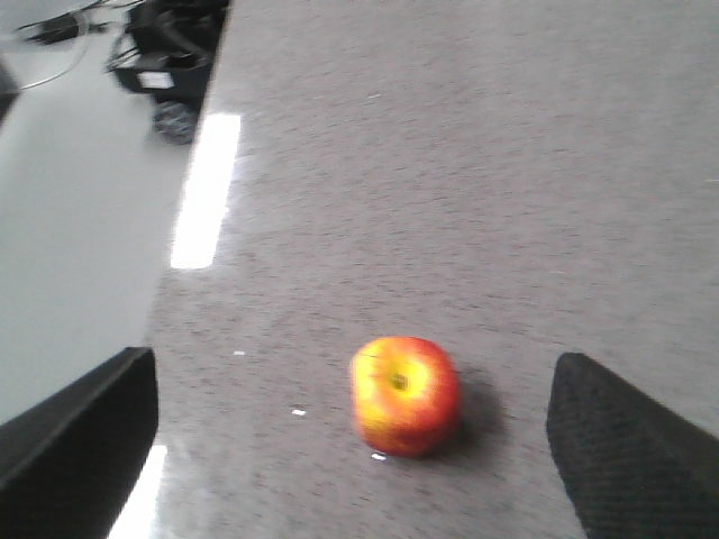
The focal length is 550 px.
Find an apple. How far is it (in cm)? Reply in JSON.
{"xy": [406, 384], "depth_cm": 33.0}
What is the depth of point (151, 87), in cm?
173.8
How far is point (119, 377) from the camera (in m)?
0.100
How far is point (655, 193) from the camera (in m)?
0.491
